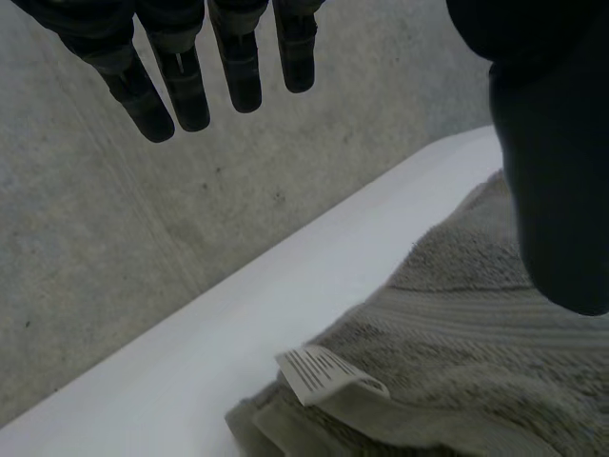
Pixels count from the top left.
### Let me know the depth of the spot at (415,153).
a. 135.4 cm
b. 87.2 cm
b. 87.2 cm

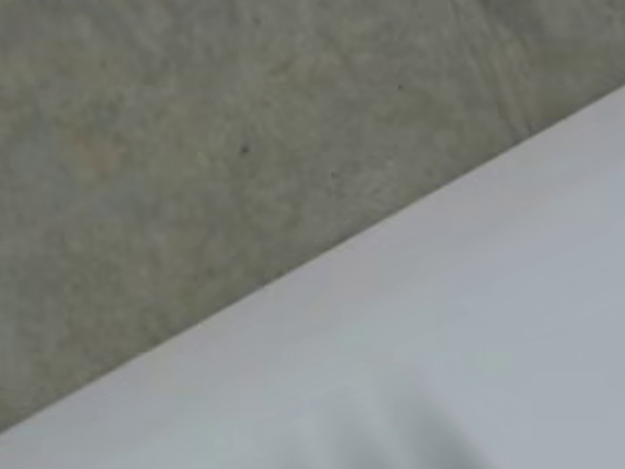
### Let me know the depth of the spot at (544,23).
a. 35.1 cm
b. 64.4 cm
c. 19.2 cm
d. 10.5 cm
b. 64.4 cm

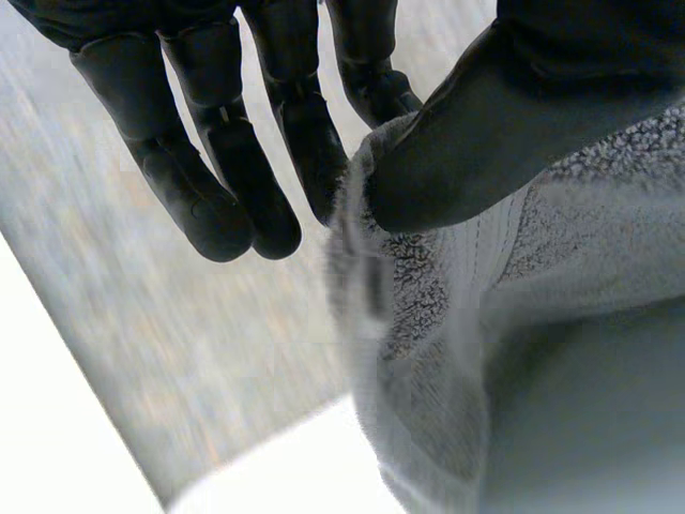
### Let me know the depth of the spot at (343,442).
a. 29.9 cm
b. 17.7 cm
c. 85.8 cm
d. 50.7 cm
d. 50.7 cm

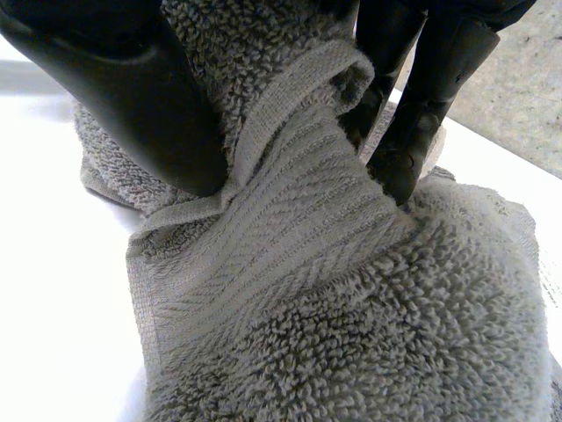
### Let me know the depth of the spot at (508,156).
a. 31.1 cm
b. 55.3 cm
b. 55.3 cm

